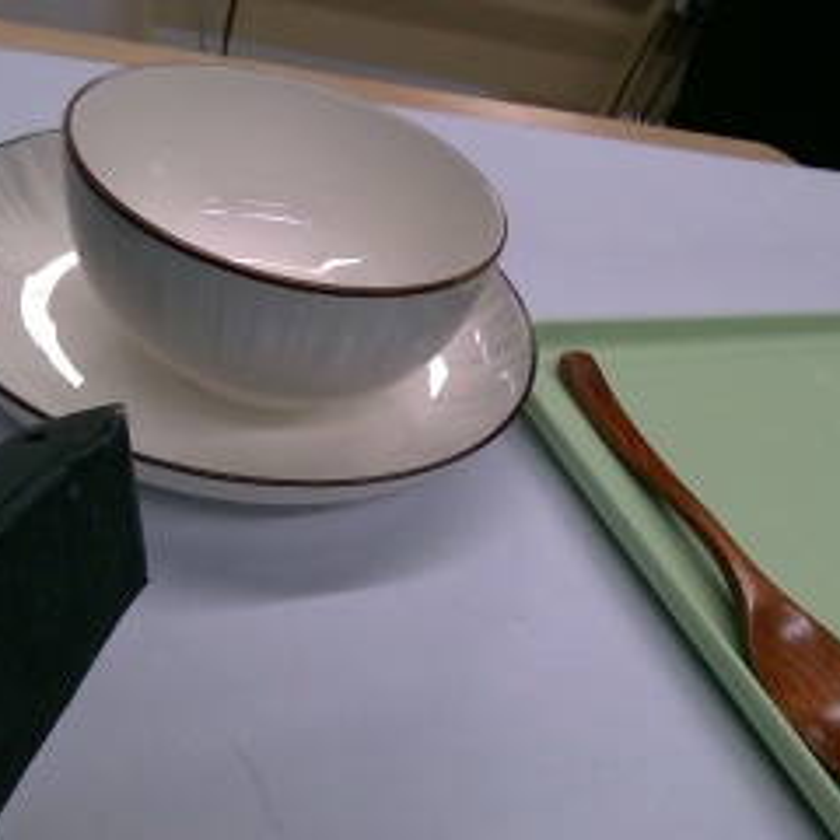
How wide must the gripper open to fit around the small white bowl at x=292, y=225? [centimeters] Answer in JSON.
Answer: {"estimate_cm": 10.4}
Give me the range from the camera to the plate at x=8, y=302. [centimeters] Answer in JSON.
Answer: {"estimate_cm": 21.7}
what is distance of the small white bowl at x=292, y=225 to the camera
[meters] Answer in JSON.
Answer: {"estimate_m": 0.246}
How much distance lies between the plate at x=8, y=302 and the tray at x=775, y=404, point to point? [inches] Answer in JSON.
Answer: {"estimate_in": 11.7}
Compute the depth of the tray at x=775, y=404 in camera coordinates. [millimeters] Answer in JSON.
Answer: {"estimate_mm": 333}
